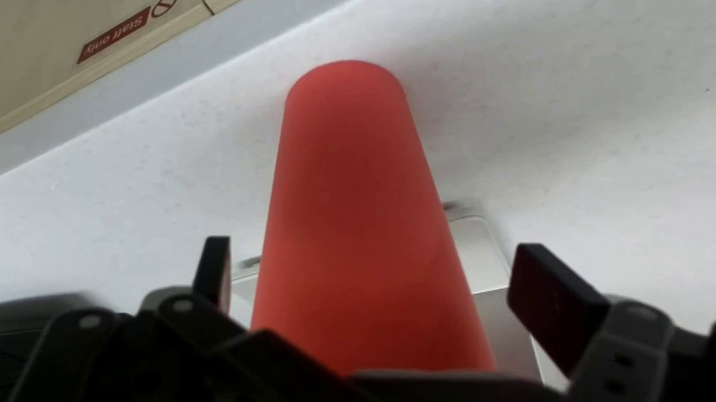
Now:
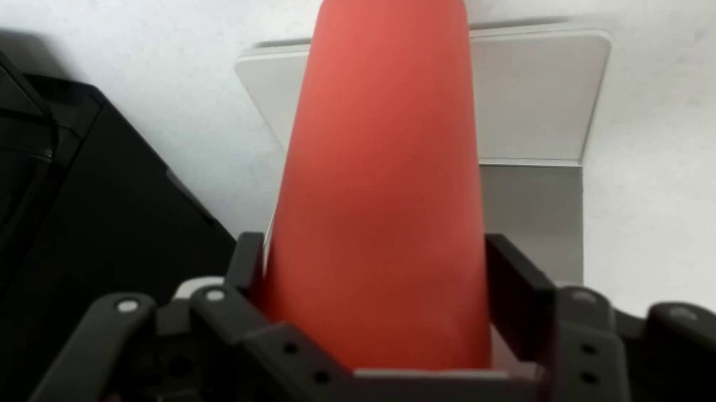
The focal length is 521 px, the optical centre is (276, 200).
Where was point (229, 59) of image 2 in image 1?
hidden
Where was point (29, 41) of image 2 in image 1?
[69, 297]
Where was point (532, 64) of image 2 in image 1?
hidden
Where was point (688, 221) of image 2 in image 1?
[629, 289]
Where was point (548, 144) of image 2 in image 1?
[482, 279]
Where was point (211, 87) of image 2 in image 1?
hidden
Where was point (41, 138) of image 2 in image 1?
hidden
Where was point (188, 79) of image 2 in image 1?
hidden
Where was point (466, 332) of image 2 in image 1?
moved
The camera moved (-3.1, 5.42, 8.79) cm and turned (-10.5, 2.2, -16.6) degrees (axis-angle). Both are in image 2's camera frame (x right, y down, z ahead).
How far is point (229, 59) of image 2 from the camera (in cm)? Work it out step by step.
Match in image 1: hidden, so can't triangulate
Estimated depth: about 31.6 cm
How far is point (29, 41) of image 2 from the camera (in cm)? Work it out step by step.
Match in image 1: (69, 297)
Lens distortion: small
Without the rotation = (69, 297) rotated by (10.5, -2.2, 16.6) degrees = (42, 136)
Disparity in y = 136 - 41 = 95 px
Pixels from centre = 136 - 200 = -64 px
Depth = (focal length * move down - pixels from centre * move ahead) / disparity = (521 * 5.42 - (-64) * 8.79) / 95 = (2823.82 - (-562.56)) / 95 = 3386.38 / 95 = 35.6 cm
